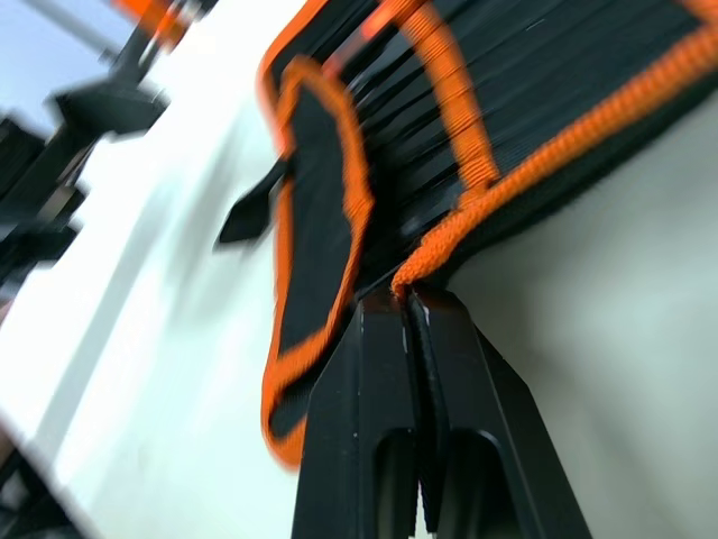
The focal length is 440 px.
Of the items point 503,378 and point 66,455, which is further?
point 66,455

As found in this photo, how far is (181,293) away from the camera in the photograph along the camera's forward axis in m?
0.25

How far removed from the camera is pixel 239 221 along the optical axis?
0.688 feet

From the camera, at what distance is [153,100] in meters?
0.20

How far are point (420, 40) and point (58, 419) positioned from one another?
0.32 m

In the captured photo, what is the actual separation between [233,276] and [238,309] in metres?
0.02

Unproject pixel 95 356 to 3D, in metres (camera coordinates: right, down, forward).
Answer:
(-0.179, 0.061, 0.297)

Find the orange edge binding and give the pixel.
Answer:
[548,158]

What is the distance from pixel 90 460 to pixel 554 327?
0.826 feet

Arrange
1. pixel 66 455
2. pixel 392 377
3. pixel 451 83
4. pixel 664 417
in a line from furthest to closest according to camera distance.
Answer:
pixel 66 455 > pixel 451 83 > pixel 664 417 > pixel 392 377

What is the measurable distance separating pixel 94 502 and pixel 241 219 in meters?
0.16

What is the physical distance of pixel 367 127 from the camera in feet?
0.55

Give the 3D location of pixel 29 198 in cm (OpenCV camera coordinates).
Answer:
(-15.4, -3.2, 20.5)

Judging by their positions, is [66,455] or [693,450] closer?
[693,450]

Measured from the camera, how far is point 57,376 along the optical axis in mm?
330

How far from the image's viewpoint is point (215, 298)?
221 millimetres

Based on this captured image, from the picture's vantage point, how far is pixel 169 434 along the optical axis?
0.20 meters

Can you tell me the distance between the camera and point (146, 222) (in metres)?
0.34
